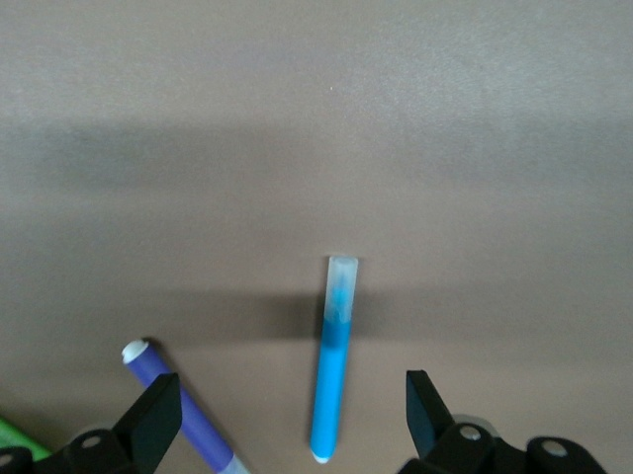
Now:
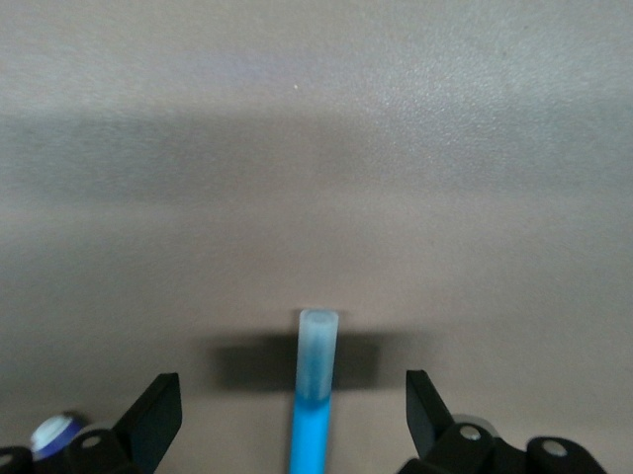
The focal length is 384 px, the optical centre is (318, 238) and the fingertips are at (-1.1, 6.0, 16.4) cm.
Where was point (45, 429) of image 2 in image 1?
[130, 349]
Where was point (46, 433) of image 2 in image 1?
[131, 351]
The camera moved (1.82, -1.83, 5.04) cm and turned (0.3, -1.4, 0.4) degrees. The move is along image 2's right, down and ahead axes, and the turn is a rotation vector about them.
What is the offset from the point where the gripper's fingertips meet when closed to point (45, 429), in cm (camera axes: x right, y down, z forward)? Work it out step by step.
Match in image 1: (130, 349)
Lens distortion: small
With the camera's turn undone = (130, 349) rotated by (-0.3, 1.4, -0.4) degrees = (142, 351)
Parallax in x = 142 − 45 = 97 px
Pixels from centre = 142 − 318 = -176 px
Depth = (focal length × move right − pixels from centre × move ahead) ÷ parallax = (384 × 1.82 − (-176) × 5.04) ÷ 97 = (698.88 − (-887.04)) ÷ 97 = 1585.92 ÷ 97 = 16.3 cm
Right of the camera ≈ -11.7 cm
Down from the camera ≈ 8.2 cm
Offset = (right, down, depth) − fingertips = (-11.7, 8.2, 16.3) − (-1.1, 6.0, 16.4) = (-10.6, 2.2, -0.1) cm
Would closing now pinch that exact spot? no
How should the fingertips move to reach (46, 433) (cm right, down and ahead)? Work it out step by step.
Match in image 1: (131, 351)
Lens distortion: small
With the camera's turn undone = (131, 351) rotated by (-0.3, 1.4, -0.4) degrees = (143, 353)
Parallax in x = 143 − 46 = 97 px
Pixels from centre = 143 − 318 = -175 px
Depth = (focal length × move right − pixels from centre × move ahead) ÷ parallax = (384 × 1.82 − (-175) × 5.04) ÷ 97 = (698.88 − (-882)) ÷ 97 = 1580.88 ÷ 97 = 16.3 cm
Right of the camera ≈ -11.7 cm
Down from the camera ≈ 8.4 cm
Offset = (right, down, depth) − fingertips = (-11.7, 8.4, 16.3) − (-1.1, 6.0, 16.4) = (-10.6, 2.4, -0.1) cm
Would closing now pinch that exact spot? no
